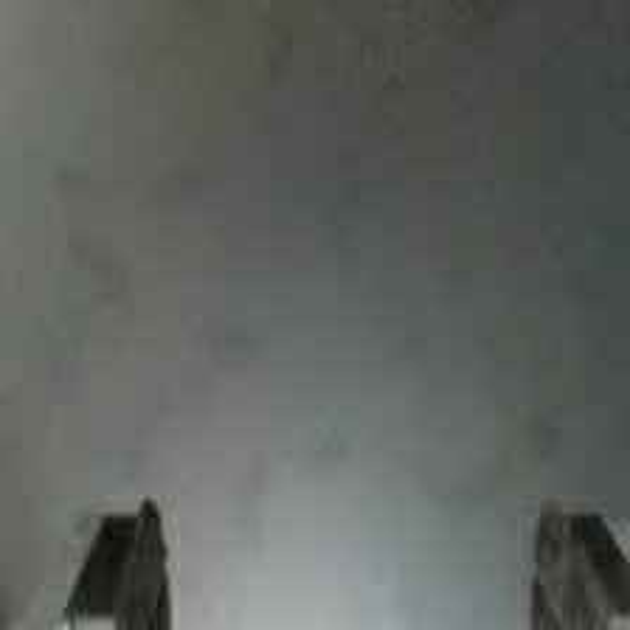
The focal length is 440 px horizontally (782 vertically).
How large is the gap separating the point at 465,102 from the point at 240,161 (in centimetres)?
6.7

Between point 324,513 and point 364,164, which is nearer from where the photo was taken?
point 364,164

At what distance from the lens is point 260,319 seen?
14.2 cm

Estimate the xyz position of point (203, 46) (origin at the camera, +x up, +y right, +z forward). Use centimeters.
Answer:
(4.2, -3.3, 12.7)

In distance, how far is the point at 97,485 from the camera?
15.1 centimetres

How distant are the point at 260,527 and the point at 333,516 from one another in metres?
0.03

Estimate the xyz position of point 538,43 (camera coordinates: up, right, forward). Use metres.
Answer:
(0.043, 0.063, 0.128)

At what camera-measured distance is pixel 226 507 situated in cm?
15.3

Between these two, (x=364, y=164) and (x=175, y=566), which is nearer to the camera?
(x=364, y=164)

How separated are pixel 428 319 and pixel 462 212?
2.1 centimetres

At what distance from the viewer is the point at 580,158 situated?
13.4 cm

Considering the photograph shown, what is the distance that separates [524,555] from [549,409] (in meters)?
0.03

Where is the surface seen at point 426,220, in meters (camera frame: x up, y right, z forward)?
(0.015, 0.033, 0.136)

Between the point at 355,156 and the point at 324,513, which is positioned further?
the point at 324,513

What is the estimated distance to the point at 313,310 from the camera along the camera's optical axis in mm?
141

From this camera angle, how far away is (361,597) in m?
0.16

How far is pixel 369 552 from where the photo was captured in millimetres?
157

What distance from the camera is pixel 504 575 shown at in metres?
0.16

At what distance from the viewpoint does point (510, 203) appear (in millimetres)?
136

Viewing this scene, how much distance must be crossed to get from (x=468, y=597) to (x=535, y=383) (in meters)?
0.05

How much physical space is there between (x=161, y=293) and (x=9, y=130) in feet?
0.17
